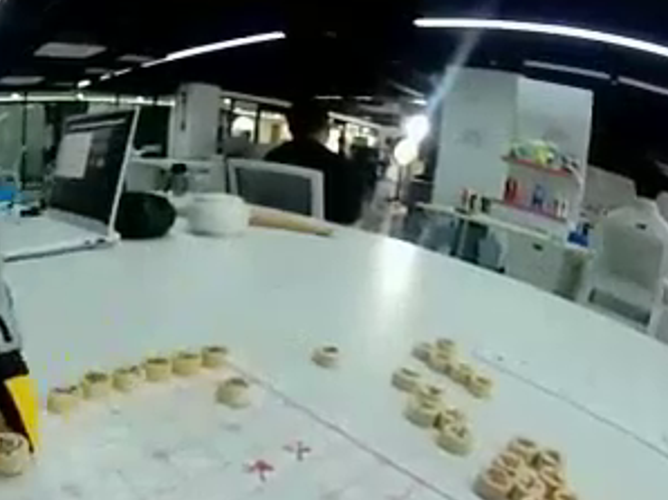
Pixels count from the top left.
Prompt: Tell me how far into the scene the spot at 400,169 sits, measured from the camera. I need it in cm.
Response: 541 centimeters, roughly.

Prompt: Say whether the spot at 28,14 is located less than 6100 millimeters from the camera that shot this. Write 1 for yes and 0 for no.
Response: 1

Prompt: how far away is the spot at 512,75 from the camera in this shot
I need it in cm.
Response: It's about 481 centimeters away.

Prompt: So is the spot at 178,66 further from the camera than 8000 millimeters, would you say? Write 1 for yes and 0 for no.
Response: 0

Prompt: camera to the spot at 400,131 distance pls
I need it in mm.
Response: It's roughly 5568 millimeters from the lens.

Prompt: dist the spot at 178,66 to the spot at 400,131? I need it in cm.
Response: It comes to 277 centimeters.

